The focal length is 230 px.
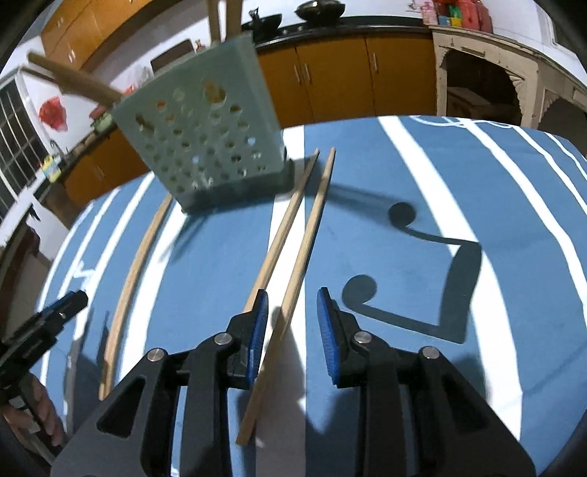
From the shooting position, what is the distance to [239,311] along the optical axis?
0.470 feet

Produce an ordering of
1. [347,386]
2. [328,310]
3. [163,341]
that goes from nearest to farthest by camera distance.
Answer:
1. [347,386]
2. [328,310]
3. [163,341]

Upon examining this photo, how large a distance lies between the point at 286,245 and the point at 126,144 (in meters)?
1.84

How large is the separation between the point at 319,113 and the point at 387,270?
131.2 cm

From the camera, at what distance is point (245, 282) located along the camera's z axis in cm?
15.7

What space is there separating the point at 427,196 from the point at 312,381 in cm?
16.3

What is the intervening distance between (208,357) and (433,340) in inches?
4.48

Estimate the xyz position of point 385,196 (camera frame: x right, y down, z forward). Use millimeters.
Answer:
(77, -35, 175)

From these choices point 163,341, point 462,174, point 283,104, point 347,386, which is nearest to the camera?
point 347,386

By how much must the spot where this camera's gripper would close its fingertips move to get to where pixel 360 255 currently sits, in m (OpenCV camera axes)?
(0.044, -0.025, 0.018)

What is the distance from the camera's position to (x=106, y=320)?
16.4 centimetres

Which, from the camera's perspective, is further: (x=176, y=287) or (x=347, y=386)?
(x=176, y=287)

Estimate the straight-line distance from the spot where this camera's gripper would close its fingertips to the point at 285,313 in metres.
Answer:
0.01

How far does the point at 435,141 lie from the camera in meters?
0.21

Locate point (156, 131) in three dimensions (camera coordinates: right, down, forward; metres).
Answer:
(-0.115, -0.090, 0.149)

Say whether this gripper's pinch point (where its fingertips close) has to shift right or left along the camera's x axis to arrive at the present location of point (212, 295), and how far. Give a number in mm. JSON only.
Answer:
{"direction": "left", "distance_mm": 60}

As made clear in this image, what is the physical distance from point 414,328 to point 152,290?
209mm

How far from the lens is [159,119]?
0.14 metres

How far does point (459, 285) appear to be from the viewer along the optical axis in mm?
113

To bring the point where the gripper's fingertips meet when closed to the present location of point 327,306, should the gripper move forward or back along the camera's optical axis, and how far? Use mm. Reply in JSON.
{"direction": "back", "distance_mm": 25}

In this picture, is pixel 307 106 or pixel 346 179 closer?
pixel 346 179

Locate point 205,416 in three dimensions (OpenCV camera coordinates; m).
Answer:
(-0.023, 0.048, 0.043)

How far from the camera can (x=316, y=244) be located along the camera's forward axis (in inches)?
6.39

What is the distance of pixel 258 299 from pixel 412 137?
0.807ft

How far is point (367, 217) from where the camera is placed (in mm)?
166

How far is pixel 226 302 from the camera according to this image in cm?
15.0

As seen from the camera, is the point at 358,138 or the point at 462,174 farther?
the point at 358,138
